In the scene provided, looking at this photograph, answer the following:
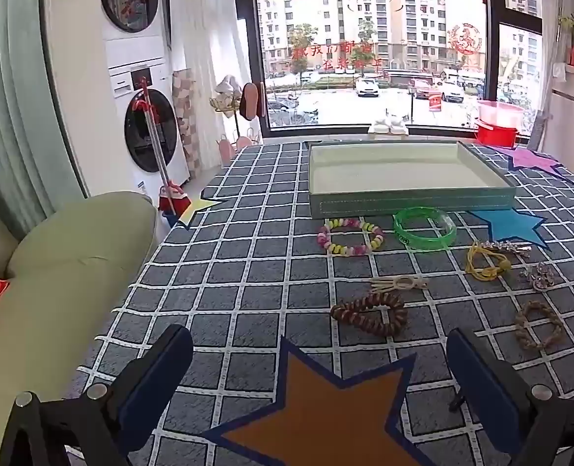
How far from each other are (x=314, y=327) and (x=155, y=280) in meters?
0.187

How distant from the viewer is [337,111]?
6.942 feet

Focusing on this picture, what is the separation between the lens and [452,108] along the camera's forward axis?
1.878 m

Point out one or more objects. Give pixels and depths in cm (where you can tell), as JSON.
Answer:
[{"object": "empty green tray", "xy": [413, 201], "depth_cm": 34.8}, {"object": "tan braided bracelet", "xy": [538, 324]}, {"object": "pastel bead bracelet", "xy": [350, 237]}, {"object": "green bangle", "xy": [424, 228]}, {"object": "brown bead bracelet", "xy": [370, 312]}, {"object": "green sofa", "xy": [45, 272]}]

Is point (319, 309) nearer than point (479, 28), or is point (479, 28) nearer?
point (319, 309)

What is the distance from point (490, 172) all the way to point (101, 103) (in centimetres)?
115.3

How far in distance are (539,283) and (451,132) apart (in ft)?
6.856

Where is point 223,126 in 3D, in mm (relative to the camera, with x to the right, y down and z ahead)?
(-454, -741, 2005)

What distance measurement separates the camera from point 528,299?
0.699ft

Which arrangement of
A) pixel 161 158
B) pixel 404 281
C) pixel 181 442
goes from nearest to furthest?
pixel 181 442 < pixel 404 281 < pixel 161 158

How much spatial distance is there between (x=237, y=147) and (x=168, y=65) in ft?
2.407

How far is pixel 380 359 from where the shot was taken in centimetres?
20.1

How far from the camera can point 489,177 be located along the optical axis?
1.302 ft

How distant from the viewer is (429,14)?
153.4 centimetres

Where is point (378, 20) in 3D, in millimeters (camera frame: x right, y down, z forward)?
(593, -1492, 1658)

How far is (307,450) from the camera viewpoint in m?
0.152

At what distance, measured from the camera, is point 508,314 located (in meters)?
0.206

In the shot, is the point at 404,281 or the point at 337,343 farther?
the point at 404,281
